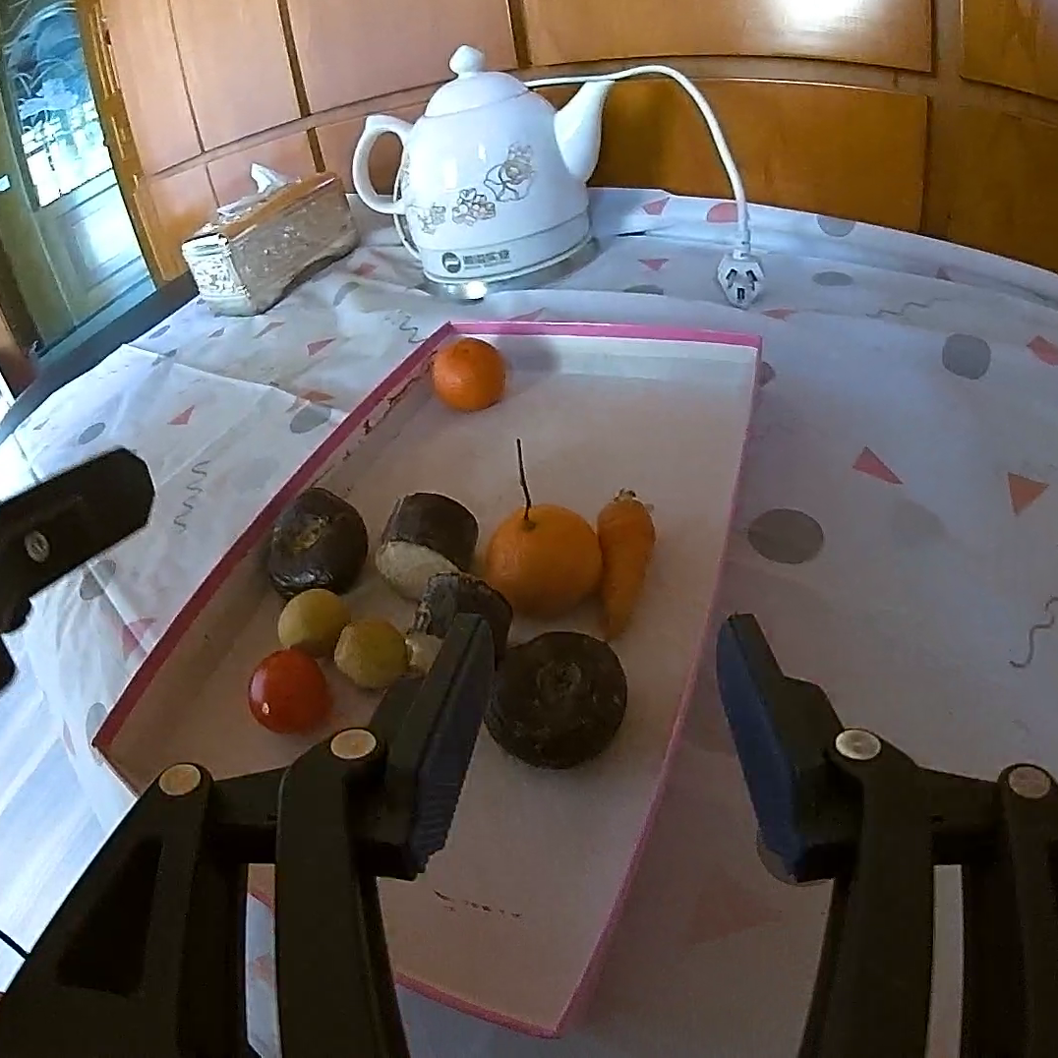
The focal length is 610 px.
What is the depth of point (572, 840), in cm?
14.8
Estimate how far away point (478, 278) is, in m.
0.443
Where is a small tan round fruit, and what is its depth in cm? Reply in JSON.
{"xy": [373, 651], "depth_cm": 17.9}
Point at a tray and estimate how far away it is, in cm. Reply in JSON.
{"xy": [504, 926], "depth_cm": 12.8}
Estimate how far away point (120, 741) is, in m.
0.149
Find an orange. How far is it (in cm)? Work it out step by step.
Position in the image: (466, 372)
Edges: (468, 337), (468, 411)
Apparent size = 411 - 337 = 74 px
Real size ≈ 3.9 cm
Depth = focal length · real size / apparent size = 610 · 3.9 / 74 = 32.1 cm
